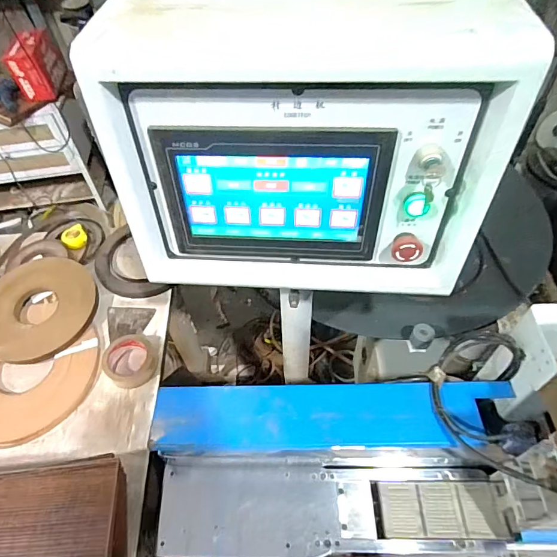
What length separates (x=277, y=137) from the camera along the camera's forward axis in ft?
1.512

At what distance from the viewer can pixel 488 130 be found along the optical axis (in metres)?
0.438

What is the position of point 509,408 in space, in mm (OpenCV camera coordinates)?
(371, 207, 685)

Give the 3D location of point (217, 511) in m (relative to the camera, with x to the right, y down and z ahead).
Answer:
(-0.103, 0.389, 0.699)

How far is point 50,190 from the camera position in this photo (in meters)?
2.264

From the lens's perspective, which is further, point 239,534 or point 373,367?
point 373,367

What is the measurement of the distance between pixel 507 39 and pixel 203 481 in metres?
0.732

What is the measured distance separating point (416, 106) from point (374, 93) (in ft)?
0.149

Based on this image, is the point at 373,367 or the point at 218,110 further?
the point at 373,367

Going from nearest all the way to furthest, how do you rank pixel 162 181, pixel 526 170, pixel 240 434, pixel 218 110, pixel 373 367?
1. pixel 218 110
2. pixel 162 181
3. pixel 240 434
4. pixel 373 367
5. pixel 526 170

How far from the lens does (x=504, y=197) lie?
931mm

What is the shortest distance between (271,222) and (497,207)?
62.5cm

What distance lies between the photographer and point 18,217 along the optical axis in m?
2.324

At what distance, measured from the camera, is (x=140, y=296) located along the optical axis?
37.93 inches

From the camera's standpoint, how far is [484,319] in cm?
88.5

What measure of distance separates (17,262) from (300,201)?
812mm

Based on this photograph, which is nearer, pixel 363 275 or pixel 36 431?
pixel 363 275

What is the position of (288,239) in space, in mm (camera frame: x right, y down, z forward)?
(13, -53, 568)

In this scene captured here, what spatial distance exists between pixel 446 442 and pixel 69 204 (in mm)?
2304

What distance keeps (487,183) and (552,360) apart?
28.3cm

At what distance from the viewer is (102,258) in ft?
3.262

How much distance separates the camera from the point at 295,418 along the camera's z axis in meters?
0.668

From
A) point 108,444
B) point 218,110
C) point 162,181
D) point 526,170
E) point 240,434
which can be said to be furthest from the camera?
point 526,170
